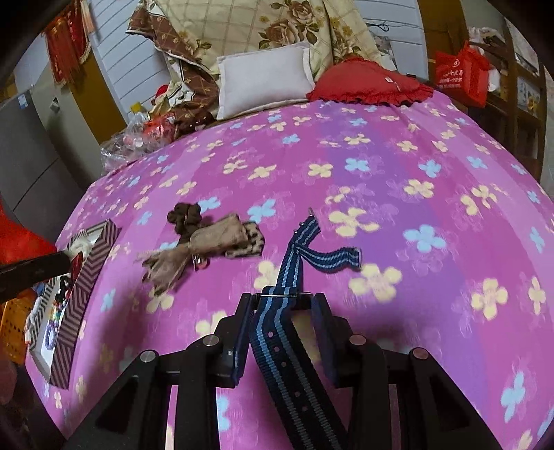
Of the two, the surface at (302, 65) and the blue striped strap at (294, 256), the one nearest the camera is the blue striped strap at (294, 256).
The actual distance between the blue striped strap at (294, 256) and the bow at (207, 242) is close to 9.1 cm.
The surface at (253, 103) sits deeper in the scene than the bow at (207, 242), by 49.1 cm.
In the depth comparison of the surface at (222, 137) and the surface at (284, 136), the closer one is the surface at (284, 136).
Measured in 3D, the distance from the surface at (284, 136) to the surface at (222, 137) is 19.4 cm.
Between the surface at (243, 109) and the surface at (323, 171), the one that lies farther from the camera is the surface at (243, 109).
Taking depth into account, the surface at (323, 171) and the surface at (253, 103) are 64.3 cm apart.
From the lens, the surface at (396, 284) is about 15.9 cm away.
